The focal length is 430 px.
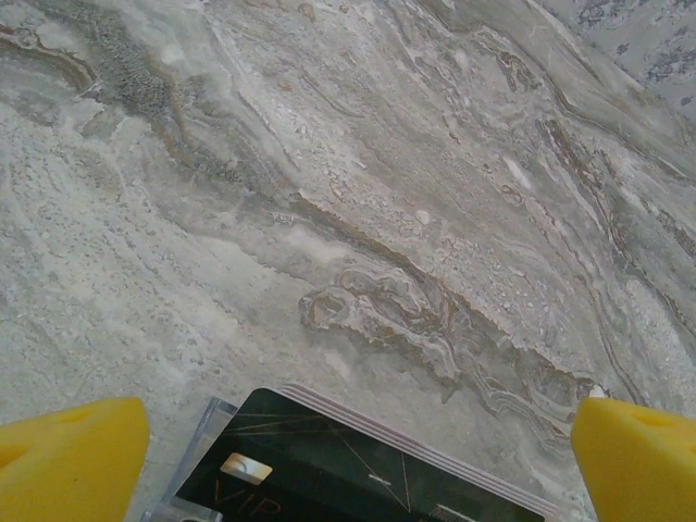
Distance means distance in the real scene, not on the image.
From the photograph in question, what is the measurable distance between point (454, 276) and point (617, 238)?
0.654 feet

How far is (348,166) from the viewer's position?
26.9cm

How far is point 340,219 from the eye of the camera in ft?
0.83

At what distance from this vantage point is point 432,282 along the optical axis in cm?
26.7

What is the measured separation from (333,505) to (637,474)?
7.0 centimetres

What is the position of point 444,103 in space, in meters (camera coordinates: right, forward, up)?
(0.071, 0.332, 0.123)

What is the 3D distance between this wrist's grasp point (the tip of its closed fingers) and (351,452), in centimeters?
1.4

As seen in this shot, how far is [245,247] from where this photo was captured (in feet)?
0.72

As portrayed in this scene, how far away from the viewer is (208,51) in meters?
0.25

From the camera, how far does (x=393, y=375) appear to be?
233 mm

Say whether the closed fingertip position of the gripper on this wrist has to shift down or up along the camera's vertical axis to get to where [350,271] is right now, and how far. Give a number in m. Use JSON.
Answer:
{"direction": "up", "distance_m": 0.030}

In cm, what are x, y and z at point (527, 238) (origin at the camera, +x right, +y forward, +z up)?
(13.2, 32.2, 1.7)

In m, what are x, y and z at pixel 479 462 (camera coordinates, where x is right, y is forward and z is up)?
(0.071, 0.239, -0.113)

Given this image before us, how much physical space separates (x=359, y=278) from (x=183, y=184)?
10.6cm

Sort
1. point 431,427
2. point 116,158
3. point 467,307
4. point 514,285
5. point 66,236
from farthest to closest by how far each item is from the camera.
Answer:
point 514,285 → point 467,307 → point 431,427 → point 116,158 → point 66,236

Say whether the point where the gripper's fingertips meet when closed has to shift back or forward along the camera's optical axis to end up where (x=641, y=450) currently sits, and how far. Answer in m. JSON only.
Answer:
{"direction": "back", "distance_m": 0.021}

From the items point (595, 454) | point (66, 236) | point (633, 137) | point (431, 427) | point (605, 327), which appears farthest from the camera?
point (633, 137)

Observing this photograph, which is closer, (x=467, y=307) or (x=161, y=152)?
(x=161, y=152)

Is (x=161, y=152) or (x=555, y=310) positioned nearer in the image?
(x=161, y=152)

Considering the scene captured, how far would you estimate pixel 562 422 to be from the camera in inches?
10.86

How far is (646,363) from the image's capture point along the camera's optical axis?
336 mm

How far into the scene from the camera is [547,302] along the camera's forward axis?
308 millimetres

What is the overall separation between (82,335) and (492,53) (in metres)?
0.39

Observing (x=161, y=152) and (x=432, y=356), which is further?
(x=432, y=356)

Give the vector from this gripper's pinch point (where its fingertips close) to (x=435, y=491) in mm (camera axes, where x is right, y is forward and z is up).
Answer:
(19, 14, -23)

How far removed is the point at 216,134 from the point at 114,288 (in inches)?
3.94

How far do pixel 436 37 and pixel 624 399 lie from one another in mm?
321
